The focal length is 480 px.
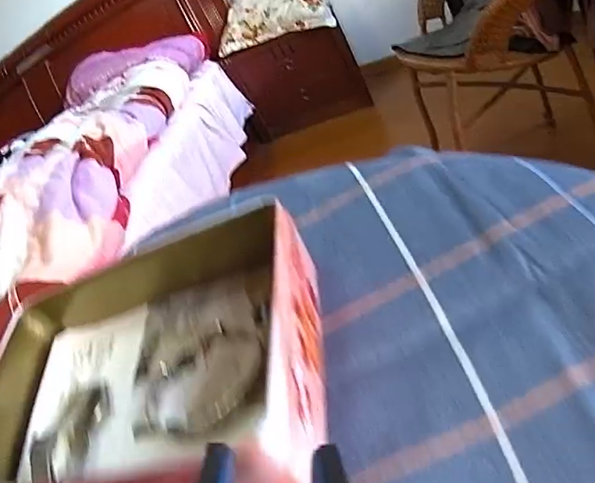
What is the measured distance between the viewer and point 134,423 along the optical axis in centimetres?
22.7

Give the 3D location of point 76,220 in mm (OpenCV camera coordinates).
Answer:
(-391, -50, 796)

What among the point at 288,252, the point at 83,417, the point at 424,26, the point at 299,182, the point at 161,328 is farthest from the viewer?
the point at 424,26

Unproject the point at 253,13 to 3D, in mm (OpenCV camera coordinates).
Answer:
(-168, -997, 1901)

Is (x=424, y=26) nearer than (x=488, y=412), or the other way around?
(x=488, y=412)

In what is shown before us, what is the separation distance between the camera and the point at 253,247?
0.885ft

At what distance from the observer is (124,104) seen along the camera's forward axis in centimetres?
135.6

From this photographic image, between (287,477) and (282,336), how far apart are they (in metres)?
0.052

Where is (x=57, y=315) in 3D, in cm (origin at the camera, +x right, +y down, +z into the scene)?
(-16.5, 4.6, 29.8)

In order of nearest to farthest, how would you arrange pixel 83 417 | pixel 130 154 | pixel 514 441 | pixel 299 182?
pixel 514 441, pixel 83 417, pixel 299 182, pixel 130 154

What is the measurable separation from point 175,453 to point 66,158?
2.986ft

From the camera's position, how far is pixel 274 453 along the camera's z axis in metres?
0.144

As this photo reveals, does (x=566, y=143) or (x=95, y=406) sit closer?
(x=95, y=406)

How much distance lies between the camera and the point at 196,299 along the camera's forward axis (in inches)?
11.25

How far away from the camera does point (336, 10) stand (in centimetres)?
214.1

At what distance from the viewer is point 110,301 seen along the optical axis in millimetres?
294

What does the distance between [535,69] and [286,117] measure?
1114 millimetres

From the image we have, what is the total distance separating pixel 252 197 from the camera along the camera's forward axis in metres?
0.366

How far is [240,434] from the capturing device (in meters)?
0.194

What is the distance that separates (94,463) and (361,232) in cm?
19.4

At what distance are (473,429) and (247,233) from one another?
0.519 ft

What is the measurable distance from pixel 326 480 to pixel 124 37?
2.331 m

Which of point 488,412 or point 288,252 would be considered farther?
point 288,252
